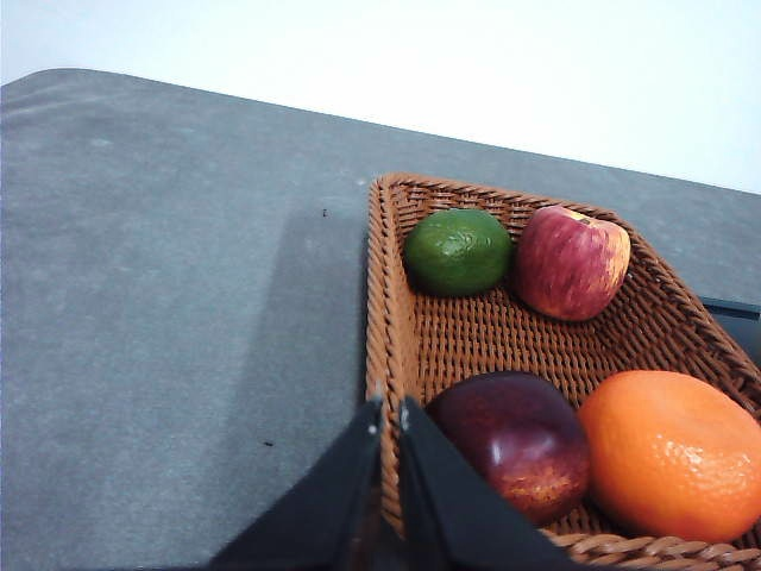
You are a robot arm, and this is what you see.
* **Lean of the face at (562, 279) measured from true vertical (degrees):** 5
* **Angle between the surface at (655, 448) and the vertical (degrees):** 52
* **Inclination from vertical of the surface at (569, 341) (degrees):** 89
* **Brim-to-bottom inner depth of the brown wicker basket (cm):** 5.3
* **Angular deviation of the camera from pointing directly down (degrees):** 58
